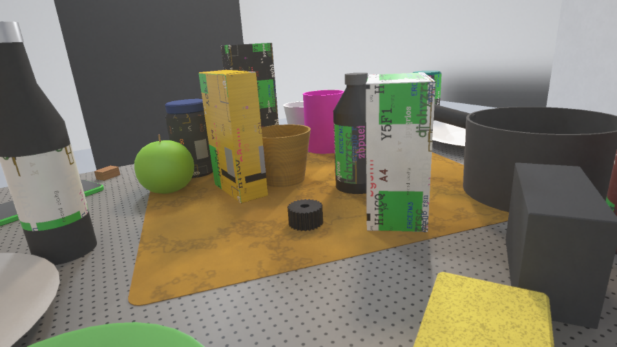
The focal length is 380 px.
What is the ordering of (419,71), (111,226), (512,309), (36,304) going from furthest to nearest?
(419,71)
(111,226)
(36,304)
(512,309)

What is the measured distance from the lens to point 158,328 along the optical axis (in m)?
0.26

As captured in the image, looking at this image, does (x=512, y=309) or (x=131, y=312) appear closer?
(x=512, y=309)

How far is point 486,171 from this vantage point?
0.45 metres

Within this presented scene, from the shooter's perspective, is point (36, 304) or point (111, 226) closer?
point (36, 304)

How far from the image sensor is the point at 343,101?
491mm

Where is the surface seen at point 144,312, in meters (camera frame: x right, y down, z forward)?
(-0.133, 0.113, 0.308)

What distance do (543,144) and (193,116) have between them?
467mm

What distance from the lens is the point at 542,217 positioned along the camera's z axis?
252 millimetres

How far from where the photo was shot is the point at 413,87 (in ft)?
1.17

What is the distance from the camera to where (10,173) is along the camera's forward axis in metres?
0.35

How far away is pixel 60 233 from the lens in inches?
14.92

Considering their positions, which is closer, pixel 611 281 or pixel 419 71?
pixel 611 281

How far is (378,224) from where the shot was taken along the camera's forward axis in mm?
410

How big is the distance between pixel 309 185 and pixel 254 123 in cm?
12.8

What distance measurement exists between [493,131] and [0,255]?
0.53 meters

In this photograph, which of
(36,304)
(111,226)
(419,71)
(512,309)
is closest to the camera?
(512,309)

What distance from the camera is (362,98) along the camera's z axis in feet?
1.59

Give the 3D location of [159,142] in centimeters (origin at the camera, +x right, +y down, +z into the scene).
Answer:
(-21.3, -4.5, 54.2)

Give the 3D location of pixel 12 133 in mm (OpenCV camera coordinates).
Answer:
(-265, -36, 340)

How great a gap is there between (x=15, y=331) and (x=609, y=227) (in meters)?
0.41

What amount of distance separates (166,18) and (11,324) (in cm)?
155.8

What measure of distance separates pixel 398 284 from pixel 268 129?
0.35 m
